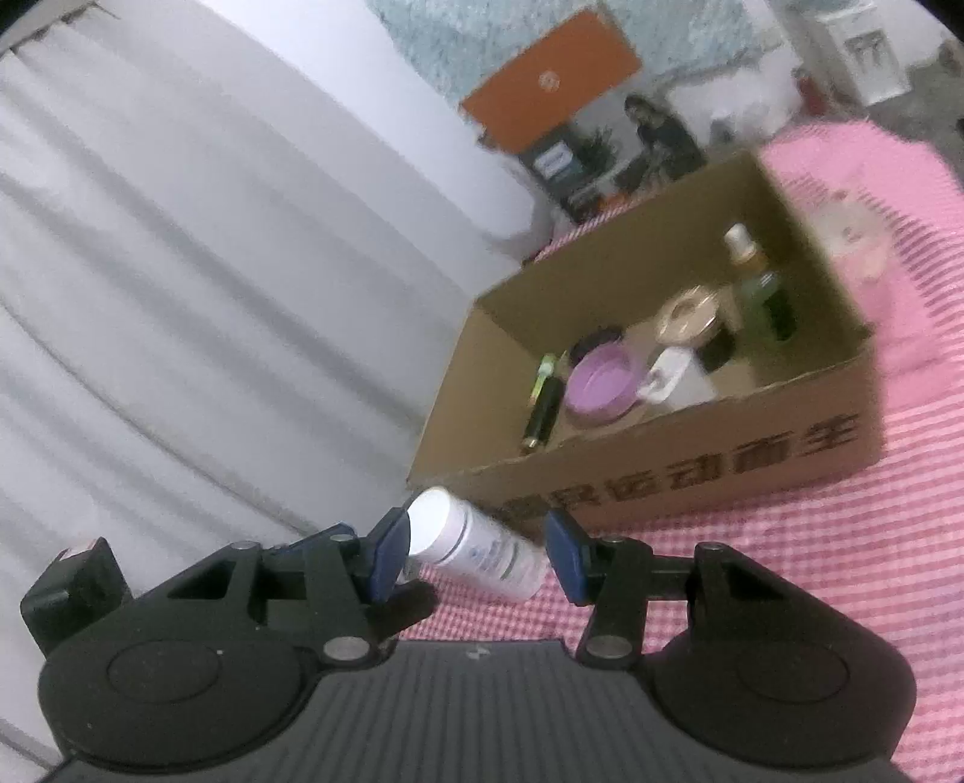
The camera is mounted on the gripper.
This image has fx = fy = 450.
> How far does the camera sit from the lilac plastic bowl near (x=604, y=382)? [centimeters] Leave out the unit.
39.1
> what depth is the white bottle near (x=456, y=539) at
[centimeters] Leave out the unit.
27.9
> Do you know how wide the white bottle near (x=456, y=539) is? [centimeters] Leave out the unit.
4.7
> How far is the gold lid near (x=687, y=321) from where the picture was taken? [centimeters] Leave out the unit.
30.3
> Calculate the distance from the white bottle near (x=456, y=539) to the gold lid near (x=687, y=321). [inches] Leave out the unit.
8.8
